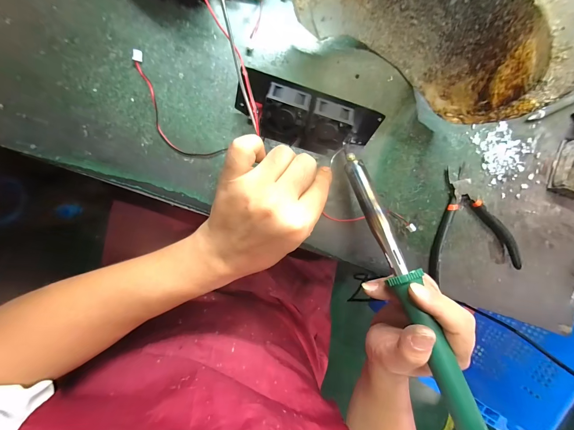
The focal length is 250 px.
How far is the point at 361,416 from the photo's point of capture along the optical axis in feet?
1.035

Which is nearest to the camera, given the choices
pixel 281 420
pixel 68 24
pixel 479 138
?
pixel 281 420

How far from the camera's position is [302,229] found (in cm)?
20.0

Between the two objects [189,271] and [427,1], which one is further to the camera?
[427,1]

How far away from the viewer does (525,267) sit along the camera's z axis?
0.336 m

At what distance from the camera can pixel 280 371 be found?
0.287 metres

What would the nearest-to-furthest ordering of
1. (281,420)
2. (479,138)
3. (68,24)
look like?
(281,420)
(68,24)
(479,138)

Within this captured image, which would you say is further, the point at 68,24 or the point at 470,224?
the point at 470,224

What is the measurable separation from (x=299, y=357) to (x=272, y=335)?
0.050 m

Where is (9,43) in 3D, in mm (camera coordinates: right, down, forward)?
(-263, -163, 241)

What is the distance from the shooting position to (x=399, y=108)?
297 millimetres

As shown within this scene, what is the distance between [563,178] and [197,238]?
44.2cm

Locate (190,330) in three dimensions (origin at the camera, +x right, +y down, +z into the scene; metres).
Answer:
(-0.113, 0.137, 0.299)

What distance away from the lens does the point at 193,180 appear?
0.879ft

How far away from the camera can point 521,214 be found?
1.088ft

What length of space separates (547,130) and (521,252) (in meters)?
0.161

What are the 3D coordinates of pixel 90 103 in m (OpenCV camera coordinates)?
(-0.194, -0.110, 0.251)

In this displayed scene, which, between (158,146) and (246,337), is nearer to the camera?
(158,146)

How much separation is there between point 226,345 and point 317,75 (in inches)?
12.62

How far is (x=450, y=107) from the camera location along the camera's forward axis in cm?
27.2

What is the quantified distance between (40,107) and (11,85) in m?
0.030

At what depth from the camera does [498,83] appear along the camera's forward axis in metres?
0.222

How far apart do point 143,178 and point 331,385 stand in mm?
555
